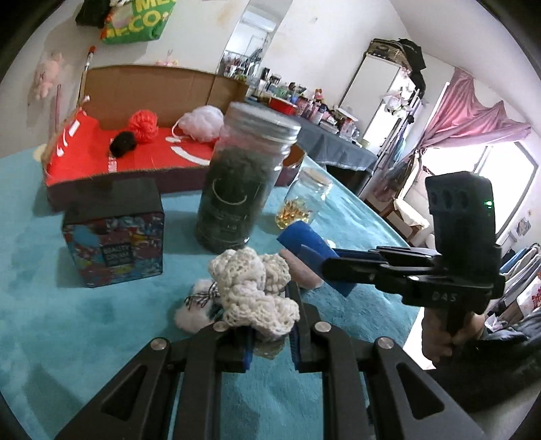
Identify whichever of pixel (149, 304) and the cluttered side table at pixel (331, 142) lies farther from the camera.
cluttered side table at pixel (331, 142)

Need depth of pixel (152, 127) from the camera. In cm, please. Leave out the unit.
26.8

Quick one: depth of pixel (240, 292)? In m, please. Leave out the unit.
0.084

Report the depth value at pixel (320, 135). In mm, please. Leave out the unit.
967

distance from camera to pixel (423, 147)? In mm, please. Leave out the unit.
1972

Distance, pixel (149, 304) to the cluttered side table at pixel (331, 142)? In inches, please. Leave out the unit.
46.5

